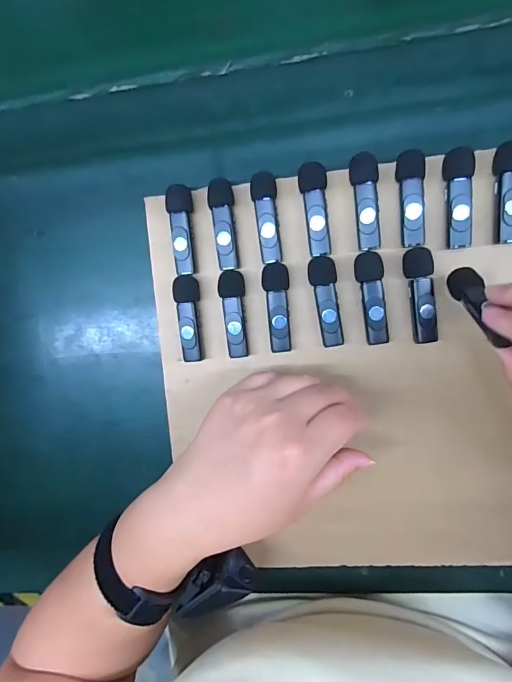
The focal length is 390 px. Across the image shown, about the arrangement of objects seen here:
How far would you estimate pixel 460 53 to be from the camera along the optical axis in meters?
0.273

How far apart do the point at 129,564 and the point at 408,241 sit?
0.280m

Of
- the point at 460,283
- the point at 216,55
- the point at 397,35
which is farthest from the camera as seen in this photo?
the point at 216,55

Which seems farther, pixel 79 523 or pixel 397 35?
pixel 79 523

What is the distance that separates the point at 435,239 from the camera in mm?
276

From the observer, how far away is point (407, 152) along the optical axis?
0.866 ft

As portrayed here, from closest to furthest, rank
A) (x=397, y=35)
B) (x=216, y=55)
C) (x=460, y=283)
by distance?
(x=460, y=283) < (x=397, y=35) < (x=216, y=55)

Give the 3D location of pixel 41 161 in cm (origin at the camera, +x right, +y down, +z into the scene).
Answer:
(-17.6, -14.7, 31.9)

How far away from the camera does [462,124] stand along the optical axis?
263 millimetres

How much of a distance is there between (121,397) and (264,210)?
0.189 meters

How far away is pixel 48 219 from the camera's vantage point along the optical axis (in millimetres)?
321

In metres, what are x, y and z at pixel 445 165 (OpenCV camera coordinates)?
(0.129, -0.120, 0.265)

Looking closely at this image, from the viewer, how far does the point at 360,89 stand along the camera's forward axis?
27.8 centimetres

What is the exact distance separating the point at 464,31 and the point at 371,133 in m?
0.100

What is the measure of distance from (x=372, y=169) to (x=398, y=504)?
24.6cm

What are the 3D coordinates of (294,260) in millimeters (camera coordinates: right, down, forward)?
(29, -60, 291)

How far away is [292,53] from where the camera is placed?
29.5 centimetres

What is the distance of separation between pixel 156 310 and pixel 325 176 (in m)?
0.161

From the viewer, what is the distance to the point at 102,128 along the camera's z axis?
1.017ft

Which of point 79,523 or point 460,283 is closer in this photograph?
point 460,283

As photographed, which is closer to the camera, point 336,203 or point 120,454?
point 336,203

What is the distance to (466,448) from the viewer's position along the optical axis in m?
0.285

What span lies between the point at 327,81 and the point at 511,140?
132 mm
